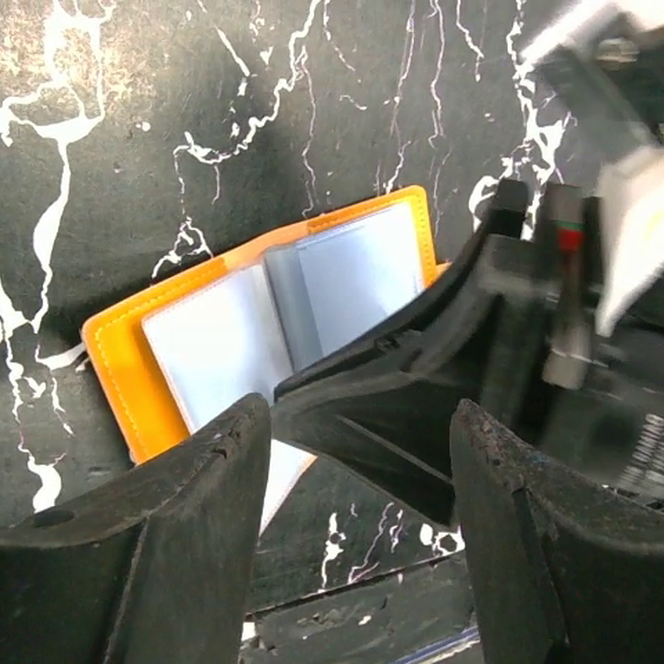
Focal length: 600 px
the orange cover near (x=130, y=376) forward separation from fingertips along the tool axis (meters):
0.038
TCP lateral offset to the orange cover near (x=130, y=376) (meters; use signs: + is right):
-0.078
